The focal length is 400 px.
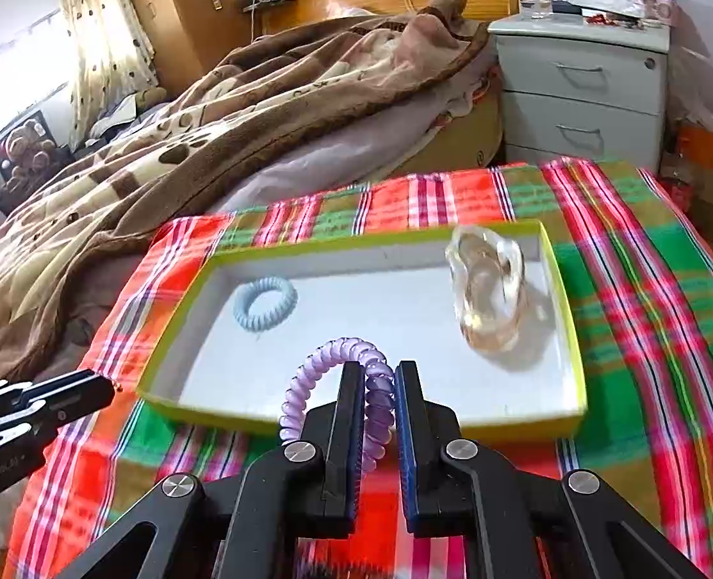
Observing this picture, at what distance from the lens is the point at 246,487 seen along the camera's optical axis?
0.066 meters

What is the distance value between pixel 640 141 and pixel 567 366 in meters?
0.721

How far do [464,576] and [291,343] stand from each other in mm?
191

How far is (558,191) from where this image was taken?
32.0 centimetres

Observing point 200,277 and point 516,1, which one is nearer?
point 200,277

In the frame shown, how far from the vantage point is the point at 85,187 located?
92.0 cm

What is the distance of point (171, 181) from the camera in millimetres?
562

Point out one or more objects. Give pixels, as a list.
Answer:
- pale blue spiral hair tie (264,303)
- purple spiral hair tie (314,376)

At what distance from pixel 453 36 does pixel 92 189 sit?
1042mm

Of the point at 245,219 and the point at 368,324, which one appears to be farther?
the point at 245,219

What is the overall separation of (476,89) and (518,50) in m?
0.151

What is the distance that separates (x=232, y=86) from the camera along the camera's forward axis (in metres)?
1.155

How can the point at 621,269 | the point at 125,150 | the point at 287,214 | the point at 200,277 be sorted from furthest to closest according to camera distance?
the point at 125,150 → the point at 287,214 → the point at 200,277 → the point at 621,269

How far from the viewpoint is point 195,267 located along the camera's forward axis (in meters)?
0.379

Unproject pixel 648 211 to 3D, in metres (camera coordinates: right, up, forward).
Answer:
(0.255, 0.067, 0.272)

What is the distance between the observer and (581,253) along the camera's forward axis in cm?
26.4

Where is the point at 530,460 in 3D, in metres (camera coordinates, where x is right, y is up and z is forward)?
(0.089, -0.089, 0.176)

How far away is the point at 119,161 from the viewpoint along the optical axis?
922 millimetres
